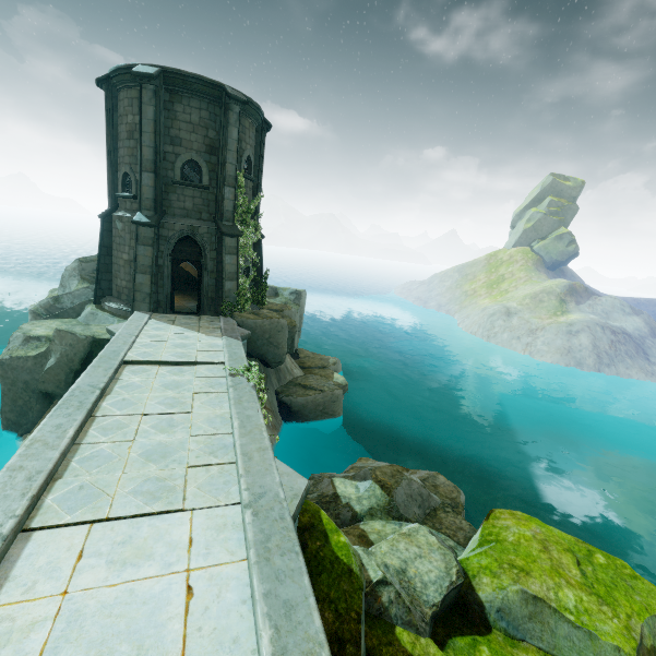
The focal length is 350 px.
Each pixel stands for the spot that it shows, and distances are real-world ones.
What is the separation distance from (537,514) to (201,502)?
25465mm

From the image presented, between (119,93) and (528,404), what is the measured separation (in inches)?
1435

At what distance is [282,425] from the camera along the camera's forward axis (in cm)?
1746

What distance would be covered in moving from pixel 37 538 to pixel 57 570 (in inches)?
26.6

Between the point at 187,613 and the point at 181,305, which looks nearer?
the point at 187,613

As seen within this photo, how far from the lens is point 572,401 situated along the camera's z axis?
31735 millimetres

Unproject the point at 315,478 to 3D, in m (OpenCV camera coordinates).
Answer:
(-0.40, 5.12, 11.86)

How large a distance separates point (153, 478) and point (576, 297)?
50979mm

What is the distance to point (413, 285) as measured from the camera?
75.7 metres

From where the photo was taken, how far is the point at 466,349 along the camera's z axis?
1688 inches

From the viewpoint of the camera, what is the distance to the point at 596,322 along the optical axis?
1472 inches

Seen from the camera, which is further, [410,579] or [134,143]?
[134,143]

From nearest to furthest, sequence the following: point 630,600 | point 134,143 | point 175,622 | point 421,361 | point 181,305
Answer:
point 175,622 < point 630,600 < point 134,143 < point 181,305 < point 421,361

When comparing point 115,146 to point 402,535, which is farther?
point 115,146

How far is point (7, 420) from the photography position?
14404 millimetres

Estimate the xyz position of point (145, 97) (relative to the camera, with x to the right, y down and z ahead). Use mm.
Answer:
(-7174, -9072, 13875)

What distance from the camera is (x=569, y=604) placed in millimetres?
6736

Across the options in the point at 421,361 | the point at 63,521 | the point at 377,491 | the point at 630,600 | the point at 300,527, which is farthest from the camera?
the point at 421,361

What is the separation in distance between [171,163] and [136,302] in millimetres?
6154

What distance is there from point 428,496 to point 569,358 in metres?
32.4

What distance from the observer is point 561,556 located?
777 cm

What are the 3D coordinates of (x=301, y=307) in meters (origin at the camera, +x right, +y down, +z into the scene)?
(-1.92, -1.52, 26.01)

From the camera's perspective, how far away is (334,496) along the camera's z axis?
10.6 metres
